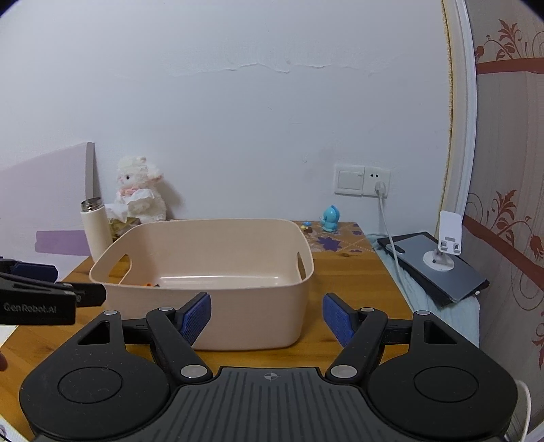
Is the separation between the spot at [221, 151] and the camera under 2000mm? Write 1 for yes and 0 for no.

1

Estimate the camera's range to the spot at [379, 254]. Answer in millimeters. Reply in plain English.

The spot at [379, 254] appears at a camera distance of 669mm.

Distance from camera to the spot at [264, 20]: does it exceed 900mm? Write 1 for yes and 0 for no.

0

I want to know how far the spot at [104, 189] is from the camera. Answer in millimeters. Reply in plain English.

The distance between the lens and the spot at [104, 189] is 723mm.

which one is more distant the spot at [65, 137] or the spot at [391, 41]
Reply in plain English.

Between the spot at [65, 137] and the spot at [391, 41], the one lying at greater depth is the spot at [65, 137].

